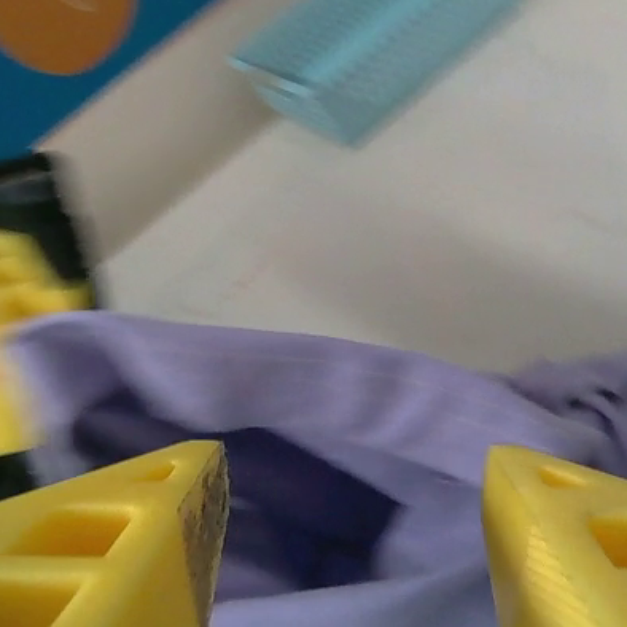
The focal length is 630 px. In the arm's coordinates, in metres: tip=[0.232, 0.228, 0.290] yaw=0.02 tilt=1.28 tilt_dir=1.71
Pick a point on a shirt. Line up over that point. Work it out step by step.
Shirt: at (398, 392)
Spot straight below the gripper: below the image
Offset right in the image ≈ -0.010 m
Offset up in the image ≈ 0.048 m
Image right, in the arm's axes = (cos(yaw), sin(yaw)) = (cos(0.02), sin(0.02)) = (1.000, 0.020)
Image up, in the arm's axes = (-sin(yaw), cos(yaw)) = (-0.020, 1.000)
Move = offset right × image right + offset up × image up = -0.010 × (1.000, 0.020) + 0.048 × (-0.020, 1.000) = (-0.011, 0.048) m
New position = tip + move = (0.232, 0.228) + (-0.011, 0.048) = (0.221, 0.276) m
Distance to move = √((-0.011)² + 0.048²) = 0.049 m
Lined up to begin with (within 0.02 m)? 0.049 ≥ 0.02, so no
